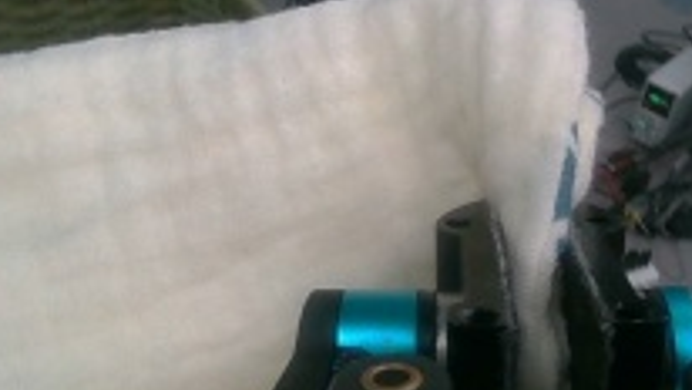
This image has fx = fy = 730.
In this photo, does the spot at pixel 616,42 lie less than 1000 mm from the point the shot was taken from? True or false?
false
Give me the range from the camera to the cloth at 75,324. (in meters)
around 0.156 m
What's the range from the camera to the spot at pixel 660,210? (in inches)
around 53.8 in
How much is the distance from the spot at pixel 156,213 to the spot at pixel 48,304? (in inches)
around 1.1 in
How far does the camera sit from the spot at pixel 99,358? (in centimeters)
around 15.6 cm
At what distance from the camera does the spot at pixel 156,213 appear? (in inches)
around 6.3 in
